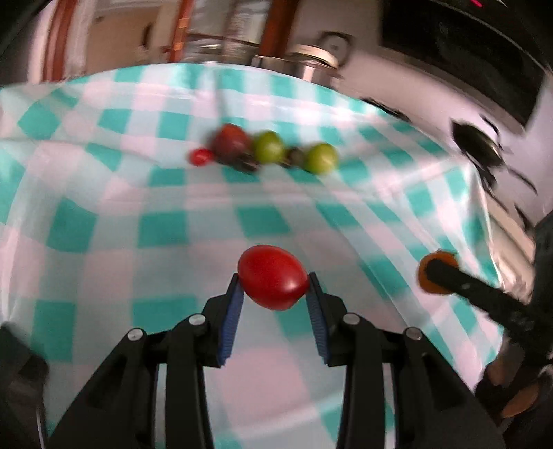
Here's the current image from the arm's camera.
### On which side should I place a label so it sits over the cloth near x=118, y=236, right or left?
left

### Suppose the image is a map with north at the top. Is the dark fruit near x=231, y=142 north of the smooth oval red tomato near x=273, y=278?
yes

